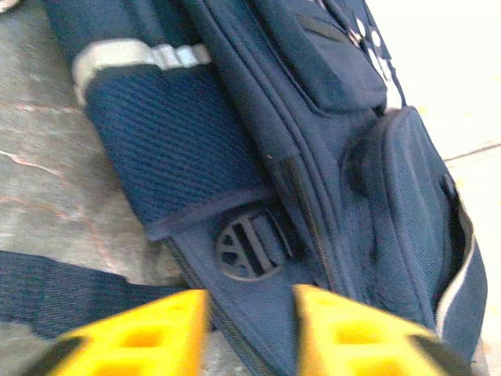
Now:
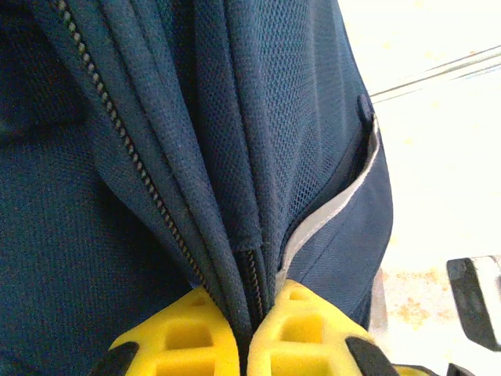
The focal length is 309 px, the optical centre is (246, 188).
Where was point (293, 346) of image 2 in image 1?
on the gripper
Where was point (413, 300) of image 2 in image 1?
out of view
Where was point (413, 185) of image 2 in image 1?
out of view
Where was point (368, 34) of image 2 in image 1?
[444, 106]
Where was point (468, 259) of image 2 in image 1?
out of view
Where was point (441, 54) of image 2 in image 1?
out of view
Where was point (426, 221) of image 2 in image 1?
out of view
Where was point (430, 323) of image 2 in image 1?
out of view
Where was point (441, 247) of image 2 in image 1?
out of view
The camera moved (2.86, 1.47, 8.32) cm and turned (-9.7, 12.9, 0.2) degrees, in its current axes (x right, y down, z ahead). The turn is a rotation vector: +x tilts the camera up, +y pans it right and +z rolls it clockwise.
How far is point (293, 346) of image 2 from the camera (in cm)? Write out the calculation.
In image 1: it moves with the camera, so can't triangulate
Estimated depth ≈ 6.0 cm
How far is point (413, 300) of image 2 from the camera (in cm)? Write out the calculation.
In image 1: out of view, so can't triangulate
Estimated depth ≈ 59.2 cm
